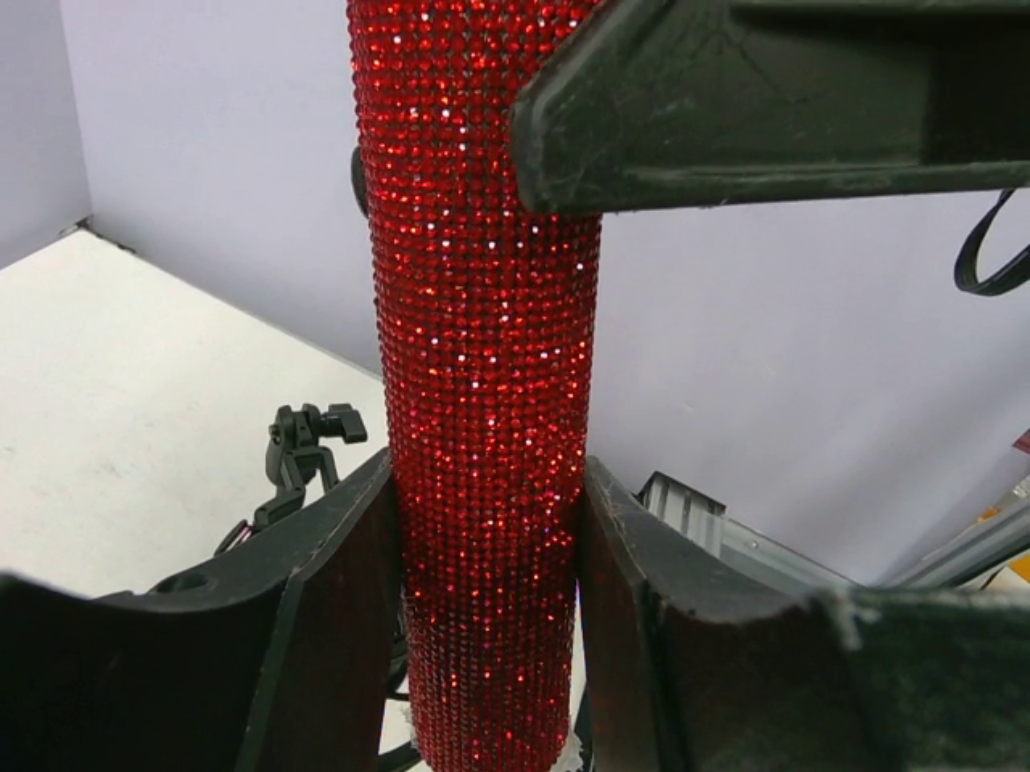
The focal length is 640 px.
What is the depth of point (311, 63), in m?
0.56
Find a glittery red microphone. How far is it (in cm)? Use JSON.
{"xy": [483, 322], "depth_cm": 9.9}
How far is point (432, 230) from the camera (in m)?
0.09
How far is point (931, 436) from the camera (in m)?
0.61
